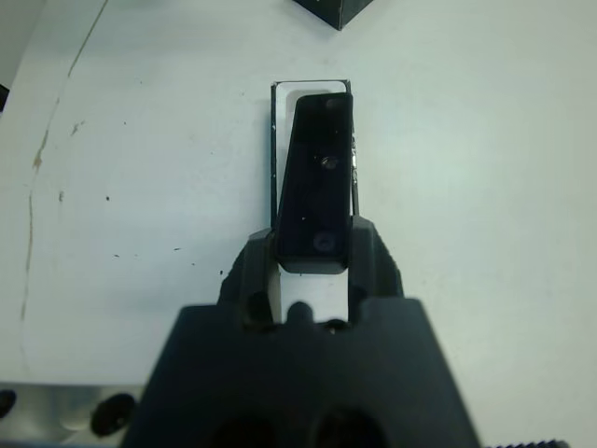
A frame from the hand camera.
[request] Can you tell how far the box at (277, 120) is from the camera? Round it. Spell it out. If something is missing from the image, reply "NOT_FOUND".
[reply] Seven inches
